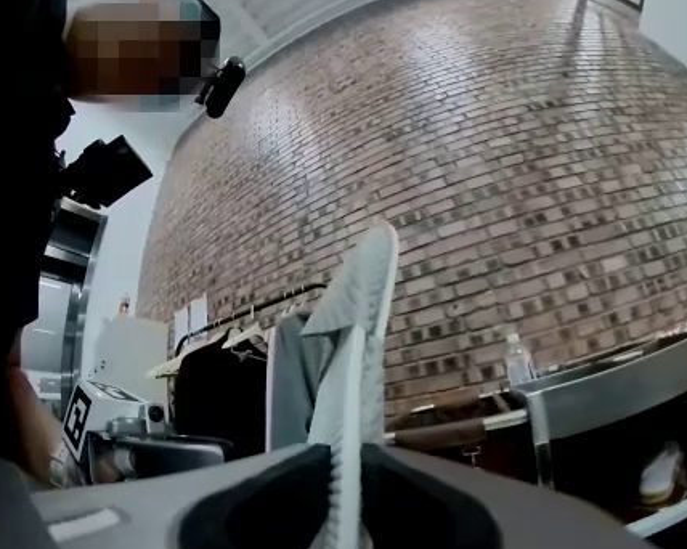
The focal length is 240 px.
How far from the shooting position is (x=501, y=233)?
32.81 inches

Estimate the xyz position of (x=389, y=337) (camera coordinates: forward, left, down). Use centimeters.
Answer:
(88.3, -17.4, 23.6)

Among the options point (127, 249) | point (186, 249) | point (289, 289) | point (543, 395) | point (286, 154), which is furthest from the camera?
point (127, 249)

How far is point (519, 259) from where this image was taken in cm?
77.3

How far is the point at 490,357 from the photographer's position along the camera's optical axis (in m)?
0.70

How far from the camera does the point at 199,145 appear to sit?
2.75m

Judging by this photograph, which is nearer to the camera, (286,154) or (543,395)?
(543,395)

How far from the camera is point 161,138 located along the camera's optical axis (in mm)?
3250

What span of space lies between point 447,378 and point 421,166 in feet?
3.06

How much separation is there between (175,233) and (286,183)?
1442 mm

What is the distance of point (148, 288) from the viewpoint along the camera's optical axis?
2.16 m

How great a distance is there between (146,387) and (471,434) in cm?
203.2

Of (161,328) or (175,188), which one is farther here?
(175,188)

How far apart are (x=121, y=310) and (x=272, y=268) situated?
1.32 metres

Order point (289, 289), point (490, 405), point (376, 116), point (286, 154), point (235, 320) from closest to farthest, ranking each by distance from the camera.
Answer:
1. point (490, 405)
2. point (235, 320)
3. point (289, 289)
4. point (376, 116)
5. point (286, 154)

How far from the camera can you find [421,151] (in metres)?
1.14

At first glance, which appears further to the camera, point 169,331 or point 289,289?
point 169,331

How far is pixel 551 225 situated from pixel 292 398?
3.429 ft

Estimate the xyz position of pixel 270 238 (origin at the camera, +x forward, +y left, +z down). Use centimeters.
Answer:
(140.1, 42.0, -21.7)

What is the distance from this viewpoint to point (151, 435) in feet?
0.55

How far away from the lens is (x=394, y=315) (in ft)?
2.98

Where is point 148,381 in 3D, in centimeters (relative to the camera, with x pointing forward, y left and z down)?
(139.1, 145.6, 71.7)

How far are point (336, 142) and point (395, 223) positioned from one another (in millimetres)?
753
